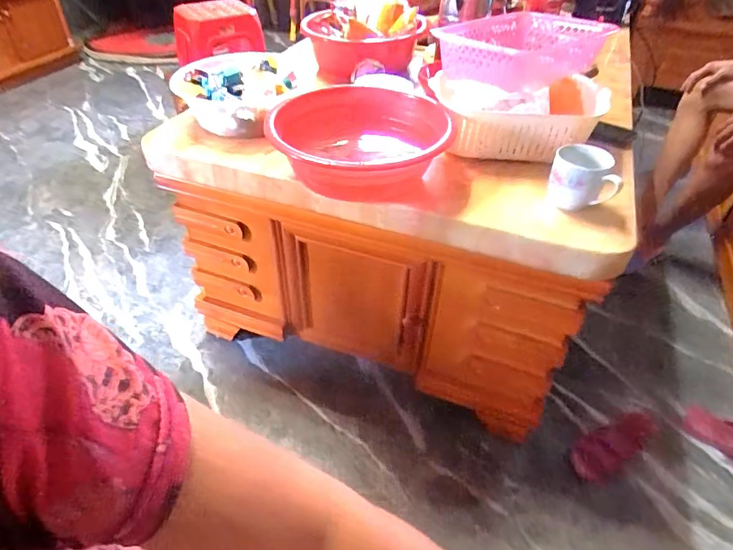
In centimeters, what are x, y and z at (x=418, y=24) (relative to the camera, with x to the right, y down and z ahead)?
(14.2, -68.6, 130.3)

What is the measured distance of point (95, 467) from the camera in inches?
7.03

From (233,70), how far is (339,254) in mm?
452

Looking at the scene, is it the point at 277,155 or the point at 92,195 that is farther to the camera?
the point at 92,195

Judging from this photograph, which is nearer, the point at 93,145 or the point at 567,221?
the point at 567,221

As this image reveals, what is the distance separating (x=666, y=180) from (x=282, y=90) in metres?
1.588

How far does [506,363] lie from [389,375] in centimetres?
34.0

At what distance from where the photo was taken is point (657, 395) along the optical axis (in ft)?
3.908

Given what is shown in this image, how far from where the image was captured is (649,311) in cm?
161.4

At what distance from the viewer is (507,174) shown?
88.1 cm

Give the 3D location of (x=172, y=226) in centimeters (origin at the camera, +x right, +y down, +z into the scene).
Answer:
(-69.7, -17.4, 165.4)

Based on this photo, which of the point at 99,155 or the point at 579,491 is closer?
the point at 579,491

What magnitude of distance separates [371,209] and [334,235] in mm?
126

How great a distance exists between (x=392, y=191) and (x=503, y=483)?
71.0 centimetres

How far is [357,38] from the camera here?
3.780 feet

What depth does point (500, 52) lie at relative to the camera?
80.6 cm

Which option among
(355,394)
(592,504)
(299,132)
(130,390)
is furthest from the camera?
(355,394)

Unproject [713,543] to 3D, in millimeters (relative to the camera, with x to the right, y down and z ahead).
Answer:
(675, 525, 963)

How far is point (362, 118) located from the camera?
2.967ft

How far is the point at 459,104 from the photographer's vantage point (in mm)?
913

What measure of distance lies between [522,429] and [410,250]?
0.483 meters

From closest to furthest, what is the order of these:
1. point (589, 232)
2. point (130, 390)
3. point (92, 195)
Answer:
point (130, 390) < point (589, 232) < point (92, 195)

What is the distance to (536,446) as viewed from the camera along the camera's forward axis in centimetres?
106.2
